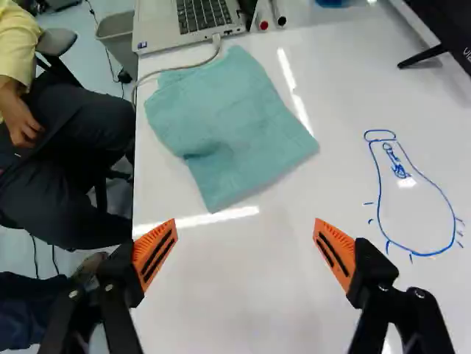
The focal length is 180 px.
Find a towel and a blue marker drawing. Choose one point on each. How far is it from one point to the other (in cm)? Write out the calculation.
Towel: pixel (232, 122), depth ≈ 23.6 cm
Blue marker drawing: pixel (416, 198), depth ≈ 21.4 cm
Gap in the image plane ≈ 25.0 cm
Depth gap = 23.6 - 21.4 = 2.2 cm
Total distance = √(gap in the image plane² + depth gap²) = √(25.0² + 2.2²) = 25.1 cm
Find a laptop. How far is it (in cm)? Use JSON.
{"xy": [191, 19], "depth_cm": 34.9}
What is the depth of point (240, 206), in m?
0.226
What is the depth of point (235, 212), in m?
0.223
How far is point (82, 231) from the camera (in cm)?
49.7
